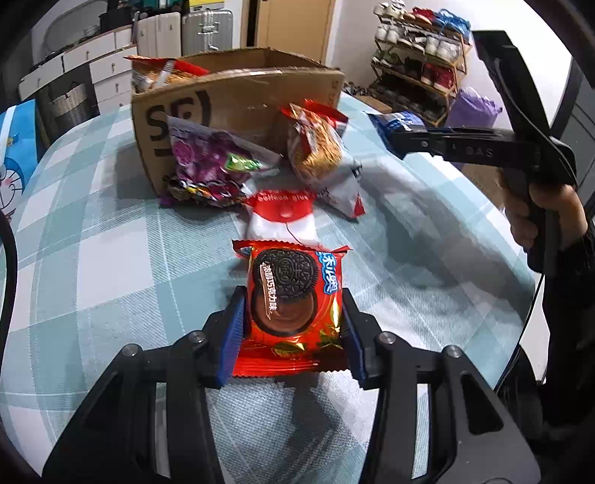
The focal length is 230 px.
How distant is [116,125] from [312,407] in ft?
1.959

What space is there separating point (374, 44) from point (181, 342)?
2883mm

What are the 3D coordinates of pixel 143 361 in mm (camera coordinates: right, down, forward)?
(-55, 44, 62)

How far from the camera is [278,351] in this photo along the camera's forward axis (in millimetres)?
93

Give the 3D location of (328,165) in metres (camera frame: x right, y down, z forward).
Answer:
(0.027, -0.066, 0.192)

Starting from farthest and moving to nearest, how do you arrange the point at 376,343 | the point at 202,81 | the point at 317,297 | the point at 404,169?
the point at 404,169
the point at 202,81
the point at 317,297
the point at 376,343

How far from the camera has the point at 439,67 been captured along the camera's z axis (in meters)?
1.208

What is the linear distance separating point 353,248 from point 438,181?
0.768 ft

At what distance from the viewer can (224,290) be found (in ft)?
0.586

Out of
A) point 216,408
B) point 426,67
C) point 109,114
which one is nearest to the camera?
point 216,408

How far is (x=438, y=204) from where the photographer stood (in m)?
0.289

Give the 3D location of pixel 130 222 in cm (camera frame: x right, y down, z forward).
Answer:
(-18.1, -2.0, 20.5)

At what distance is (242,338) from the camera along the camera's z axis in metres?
0.095

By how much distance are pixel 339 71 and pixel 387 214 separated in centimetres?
18.8

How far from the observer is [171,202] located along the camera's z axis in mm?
228

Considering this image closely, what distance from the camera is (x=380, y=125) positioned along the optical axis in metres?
0.228

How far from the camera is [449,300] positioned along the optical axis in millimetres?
195

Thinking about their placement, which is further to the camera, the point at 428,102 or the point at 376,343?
the point at 428,102

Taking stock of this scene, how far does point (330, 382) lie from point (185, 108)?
25.9 cm

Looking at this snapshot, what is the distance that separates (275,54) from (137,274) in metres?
0.393

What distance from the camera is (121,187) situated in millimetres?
236

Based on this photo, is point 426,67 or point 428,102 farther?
point 428,102

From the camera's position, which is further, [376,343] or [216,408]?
[216,408]
